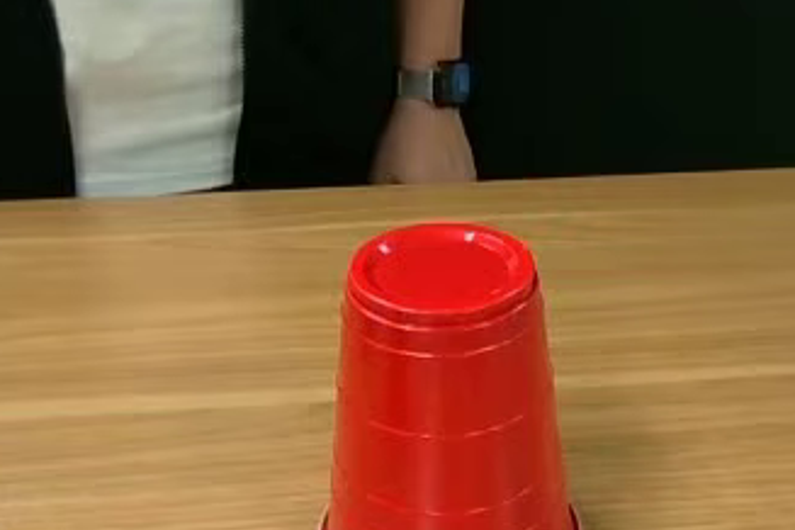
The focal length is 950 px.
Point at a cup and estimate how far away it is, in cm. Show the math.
Location: (448, 528)
Edges: (336, 433), (557, 433)
Apparent size = 557 − 336 = 221 px
Real size ≈ 7.4 cm
Distance = focal length × real size ÷ apparent size = 950 × 7.4 ÷ 221 = 31.8 cm
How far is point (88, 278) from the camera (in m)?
0.541
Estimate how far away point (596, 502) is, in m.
0.364
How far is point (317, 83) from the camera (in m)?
0.690
